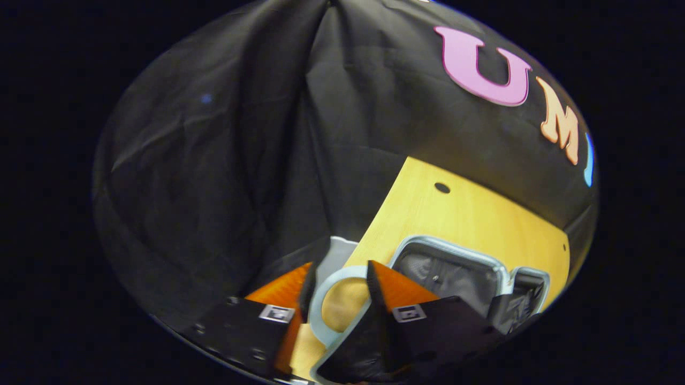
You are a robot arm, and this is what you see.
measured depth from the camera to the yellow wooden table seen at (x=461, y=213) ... 35.3 cm
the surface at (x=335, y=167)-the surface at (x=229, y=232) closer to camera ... The surface at (x=229, y=232)
